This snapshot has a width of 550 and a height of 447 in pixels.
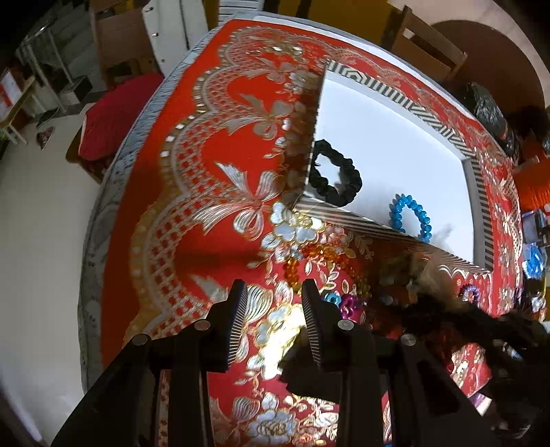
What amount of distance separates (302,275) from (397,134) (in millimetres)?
243

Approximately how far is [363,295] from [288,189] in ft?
0.404

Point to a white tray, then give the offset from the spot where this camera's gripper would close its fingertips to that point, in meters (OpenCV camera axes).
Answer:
(395, 151), offset (0.160, -0.139, 0.103)

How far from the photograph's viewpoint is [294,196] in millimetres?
193

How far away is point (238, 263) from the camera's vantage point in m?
0.170

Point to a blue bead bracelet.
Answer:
(411, 218)

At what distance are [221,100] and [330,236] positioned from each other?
0.638ft

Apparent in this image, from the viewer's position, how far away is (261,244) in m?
0.177

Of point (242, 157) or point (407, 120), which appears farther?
point (407, 120)

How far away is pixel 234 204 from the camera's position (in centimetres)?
18.1

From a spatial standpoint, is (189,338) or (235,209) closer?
(189,338)

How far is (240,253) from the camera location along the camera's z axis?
6.77 inches

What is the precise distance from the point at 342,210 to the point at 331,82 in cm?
22.1

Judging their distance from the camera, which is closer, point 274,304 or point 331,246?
point 274,304

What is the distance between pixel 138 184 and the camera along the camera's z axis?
0.169 m

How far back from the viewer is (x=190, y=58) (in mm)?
222

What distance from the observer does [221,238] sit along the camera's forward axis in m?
0.172

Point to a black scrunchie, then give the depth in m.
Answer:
(335, 179), 0.202 m

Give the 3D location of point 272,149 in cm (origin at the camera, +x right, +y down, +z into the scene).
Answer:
(-0.3, -8.2, 20.1)

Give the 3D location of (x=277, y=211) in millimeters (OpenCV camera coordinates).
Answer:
(2, -17, 186)

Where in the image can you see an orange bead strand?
(293, 265)
